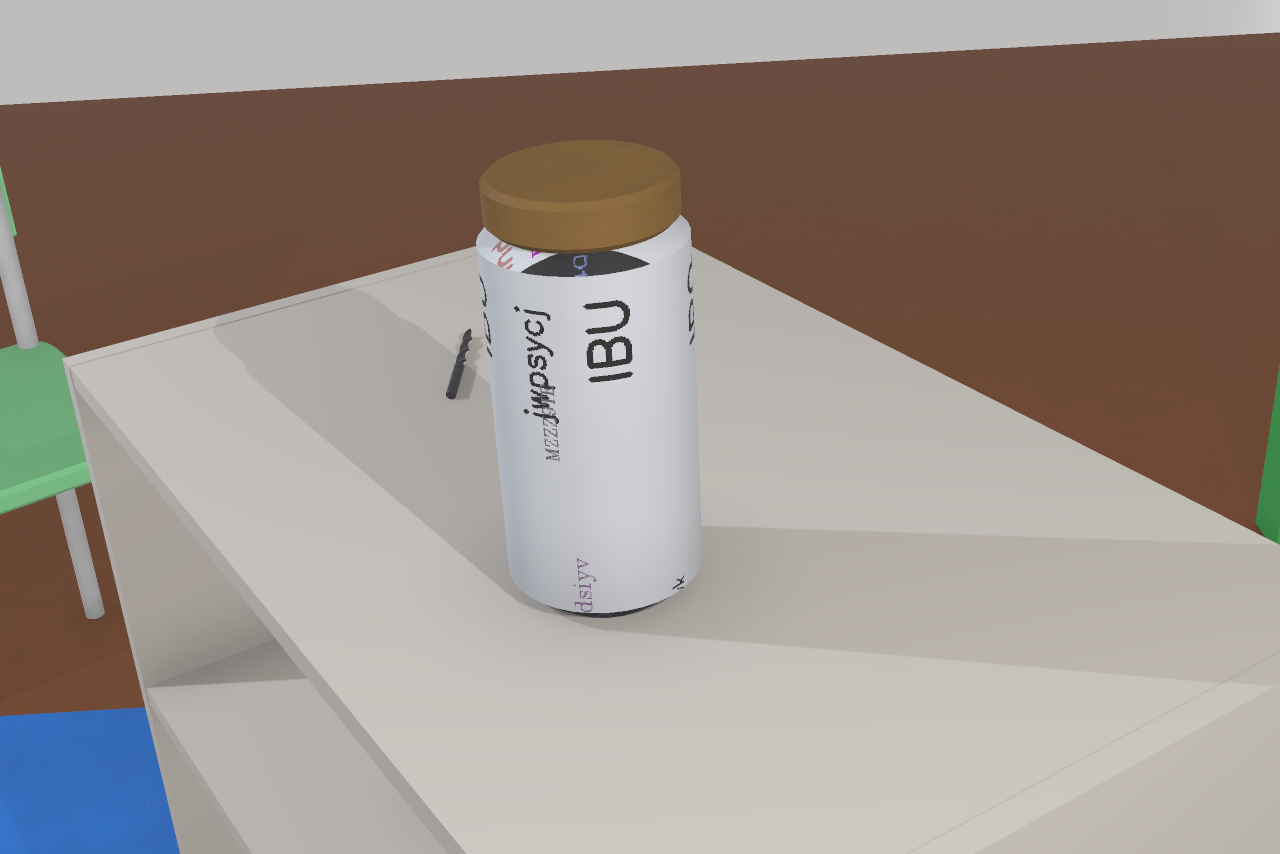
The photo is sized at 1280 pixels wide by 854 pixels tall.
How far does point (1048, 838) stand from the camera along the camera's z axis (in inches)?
16.71

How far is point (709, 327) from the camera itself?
2.281 ft

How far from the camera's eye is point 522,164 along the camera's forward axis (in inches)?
18.56

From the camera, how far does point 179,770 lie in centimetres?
79.9

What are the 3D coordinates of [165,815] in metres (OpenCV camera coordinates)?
(-0.280, 0.229, 0.958)

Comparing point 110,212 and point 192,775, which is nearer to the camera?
point 192,775

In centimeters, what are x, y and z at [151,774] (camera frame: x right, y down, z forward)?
(-29.8, 21.2, 99.2)

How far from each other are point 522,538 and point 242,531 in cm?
12.1

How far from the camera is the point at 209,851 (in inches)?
32.57

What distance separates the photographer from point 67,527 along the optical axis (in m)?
2.42

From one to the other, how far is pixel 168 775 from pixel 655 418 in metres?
0.43

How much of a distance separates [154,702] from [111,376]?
0.17 meters

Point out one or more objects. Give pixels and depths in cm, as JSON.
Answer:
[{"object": "jar", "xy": [592, 373], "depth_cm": 46.1}]

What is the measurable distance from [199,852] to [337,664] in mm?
385

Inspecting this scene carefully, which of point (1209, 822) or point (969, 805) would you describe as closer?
point (969, 805)

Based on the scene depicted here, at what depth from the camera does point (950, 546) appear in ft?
1.75

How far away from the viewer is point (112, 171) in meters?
4.42

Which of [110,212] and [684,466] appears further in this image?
[110,212]
